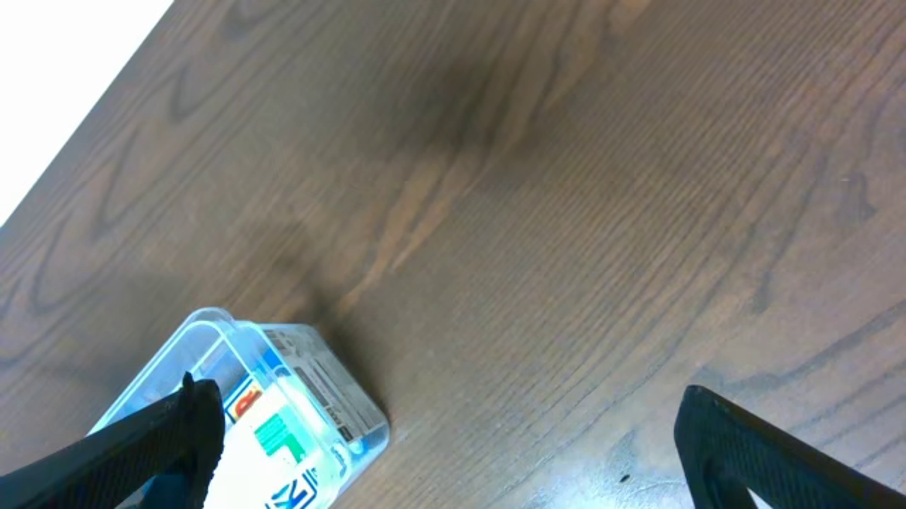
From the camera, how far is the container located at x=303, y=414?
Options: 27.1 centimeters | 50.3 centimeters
27.1 centimeters
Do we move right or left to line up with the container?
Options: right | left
left
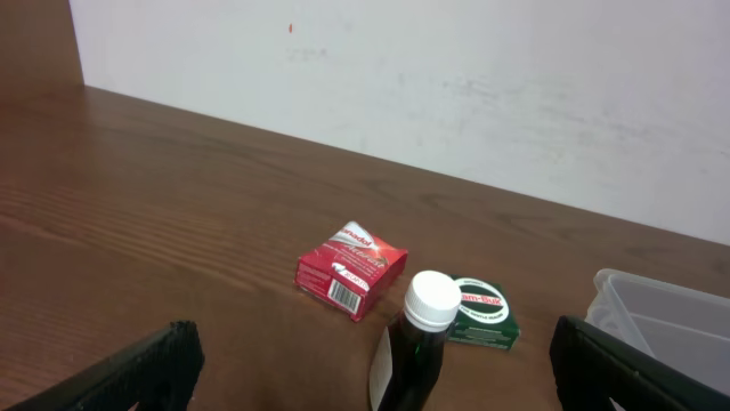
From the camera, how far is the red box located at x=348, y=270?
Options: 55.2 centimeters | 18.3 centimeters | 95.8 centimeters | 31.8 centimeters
31.8 centimeters
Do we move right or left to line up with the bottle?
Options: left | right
right
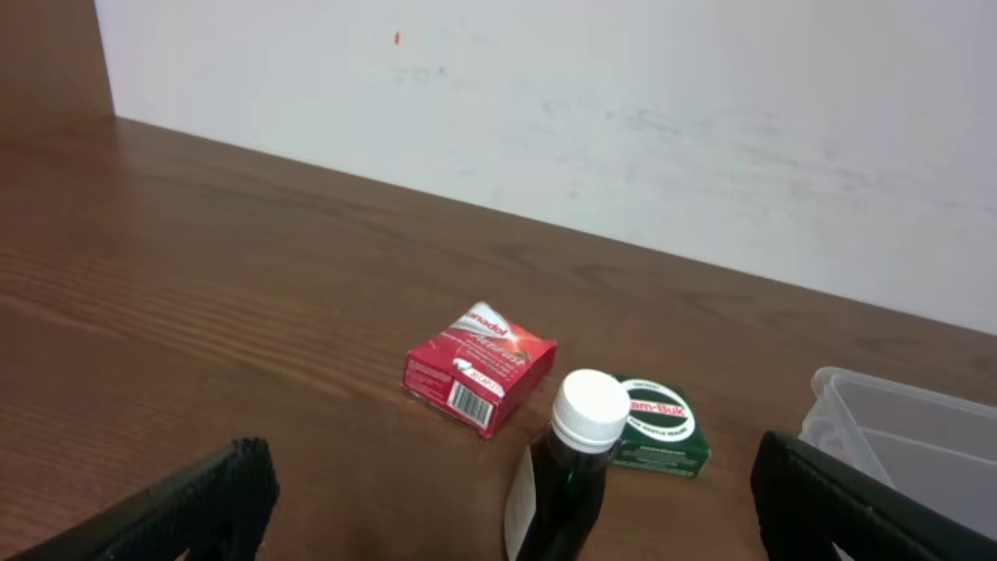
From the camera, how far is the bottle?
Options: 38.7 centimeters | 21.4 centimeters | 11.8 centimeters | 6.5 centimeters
21.4 centimeters
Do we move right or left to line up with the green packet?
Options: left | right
right
